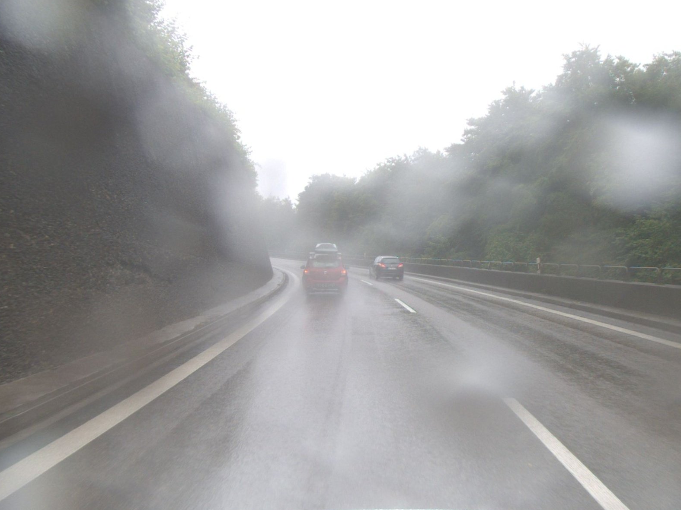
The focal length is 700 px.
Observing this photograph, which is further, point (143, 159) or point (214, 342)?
point (143, 159)

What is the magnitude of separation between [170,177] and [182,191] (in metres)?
0.65

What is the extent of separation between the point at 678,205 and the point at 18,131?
2742cm

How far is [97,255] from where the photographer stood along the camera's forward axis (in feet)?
35.7

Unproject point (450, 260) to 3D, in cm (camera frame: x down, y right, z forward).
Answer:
(49, 1019, 6437)

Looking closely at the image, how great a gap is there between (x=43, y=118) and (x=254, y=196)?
49.8m

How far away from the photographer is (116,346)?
1049 cm

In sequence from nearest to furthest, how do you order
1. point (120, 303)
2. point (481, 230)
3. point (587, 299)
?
1. point (120, 303)
2. point (587, 299)
3. point (481, 230)

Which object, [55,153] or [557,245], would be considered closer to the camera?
[55,153]

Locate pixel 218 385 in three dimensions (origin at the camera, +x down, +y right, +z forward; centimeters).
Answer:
(149, -146, 843)

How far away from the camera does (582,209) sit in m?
47.1

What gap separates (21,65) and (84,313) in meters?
3.51

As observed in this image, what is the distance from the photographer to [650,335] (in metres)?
13.5

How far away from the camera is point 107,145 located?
13.0m

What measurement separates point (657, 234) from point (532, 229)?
26872mm

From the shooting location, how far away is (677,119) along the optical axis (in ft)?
118

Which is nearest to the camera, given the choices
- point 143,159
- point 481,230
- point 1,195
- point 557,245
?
point 1,195

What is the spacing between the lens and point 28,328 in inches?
325

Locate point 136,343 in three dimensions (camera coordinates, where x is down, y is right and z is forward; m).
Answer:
(1.34, -3.21, 11.22)

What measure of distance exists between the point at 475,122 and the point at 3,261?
73394 millimetres

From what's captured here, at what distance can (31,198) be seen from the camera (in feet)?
30.2

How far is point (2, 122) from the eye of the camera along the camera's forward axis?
9046 millimetres

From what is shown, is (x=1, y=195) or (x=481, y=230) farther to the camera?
(x=481, y=230)
